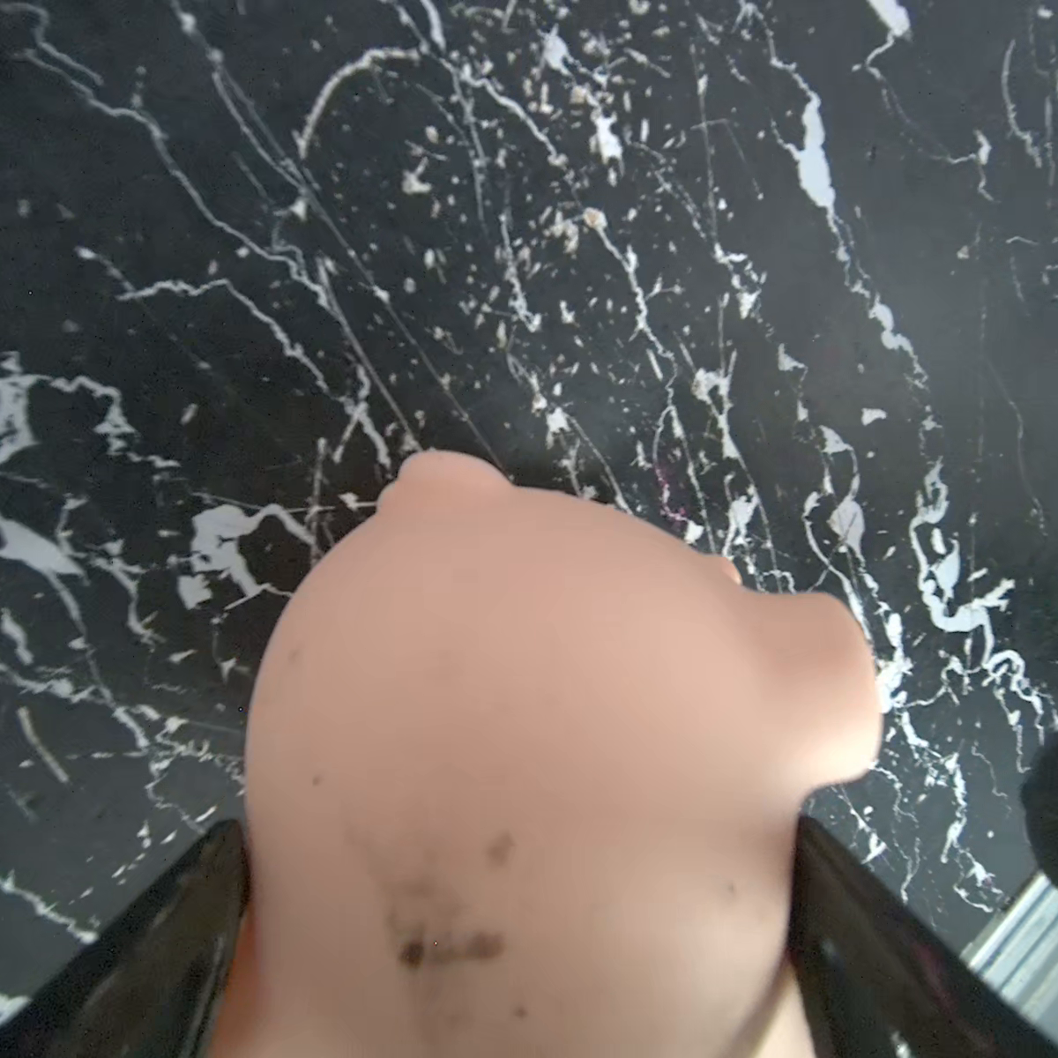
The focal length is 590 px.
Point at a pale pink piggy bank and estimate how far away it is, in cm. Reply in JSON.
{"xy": [550, 729], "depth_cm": 7.1}
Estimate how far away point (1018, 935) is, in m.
0.318
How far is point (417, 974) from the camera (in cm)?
6.7
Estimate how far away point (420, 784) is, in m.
0.071
